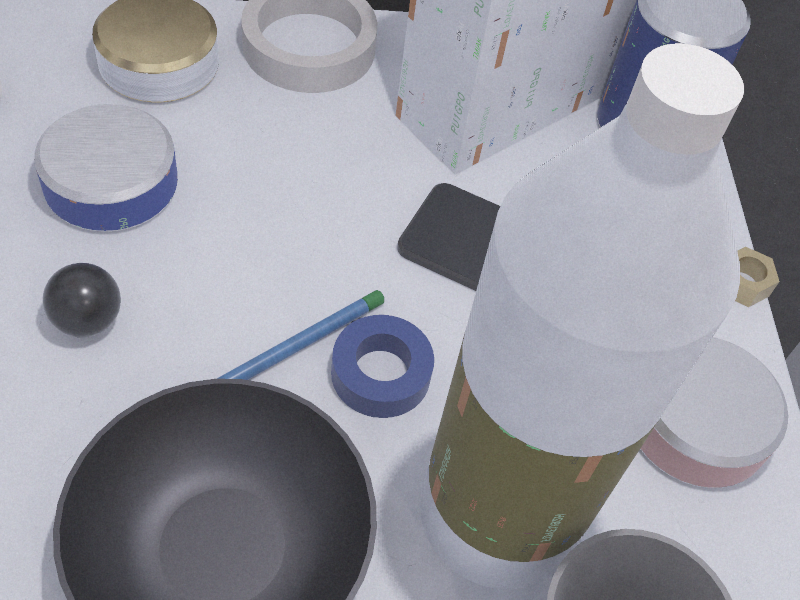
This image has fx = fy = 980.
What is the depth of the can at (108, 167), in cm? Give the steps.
True span ≈ 8.2 cm
Edges: (39, 179), (174, 156)
Span in pixels = √((174 − 39)² + (179 − 156)²) = 137 px
Depth = focal length × true span / span in pixels = 980 × 8.2 / 137 = 58.7 cm
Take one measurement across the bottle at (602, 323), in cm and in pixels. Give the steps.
True span ≈ 8.5 cm
Edges: (488, 249), (685, 377)
Span in pixels = √((685 − 488)² + (377 − 249)²) = 235 px
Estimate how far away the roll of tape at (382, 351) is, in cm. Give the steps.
True span ≈ 6.1 cm
Edges: (382, 315), (382, 417)
Span in pixels = 417 − 315 = 102 px
Depth = focal length × true span / span in pixels = 980 × 6.1 / 102 = 58.6 cm
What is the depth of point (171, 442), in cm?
52.0
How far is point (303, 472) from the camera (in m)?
0.522
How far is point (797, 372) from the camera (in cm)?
120.2
